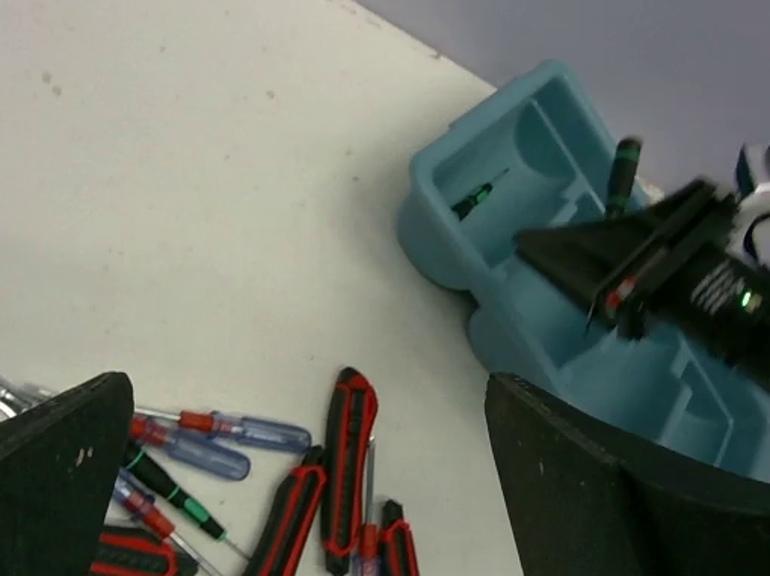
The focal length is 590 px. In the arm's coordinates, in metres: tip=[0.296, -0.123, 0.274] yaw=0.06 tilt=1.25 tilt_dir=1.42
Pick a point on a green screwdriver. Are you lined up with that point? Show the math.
Green screwdriver: at (150, 474)
Where the gripper would land if it went straight down: (93, 457)
Offset right in the picture ~ 0.033 m
Offset up in the picture ~ -0.010 m
Picture right, in the arm's axes = (cos(yaw), sin(yaw)) = (cos(0.06), sin(0.06)) = (0.998, 0.060)
Picture up, in the arm's axes = (-sin(yaw), cos(yaw)) = (-0.060, 0.998)
Move = offset right * picture right + offset up * picture up = 0.033 * (0.998, 0.060) + (-0.010) * (-0.060, 0.998) = (0.034, -0.008) m
Goal = tip + move = (0.296, -0.123) + (0.034, -0.008) = (0.330, -0.131) m
Length of the move = sqrt(0.034**2 + (-0.008)**2) = 0.035 m
Lined up (within 0.02 m)? 0.035 >= 0.02, so no
